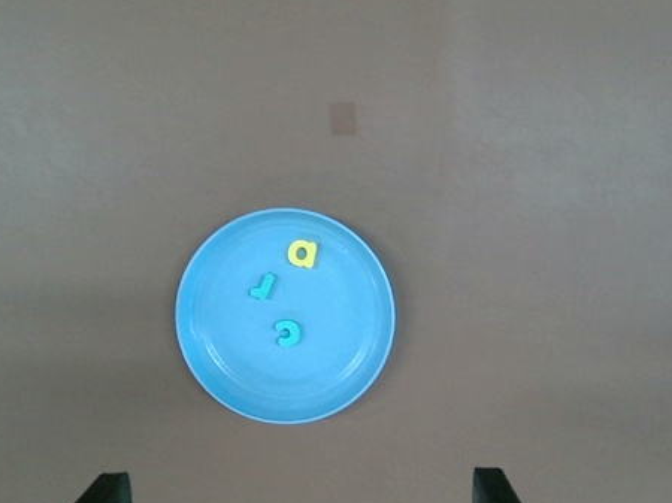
Edge to edge, how wide is the blue plate at (x=285, y=297)?
a. 19.7 centimetres
b. 10.3 centimetres
a
Estimate how far from the lens the blue plate at (x=285, y=297) is.
a. 91.6 centimetres
b. 155.1 centimetres
c. 54.0 centimetres
c
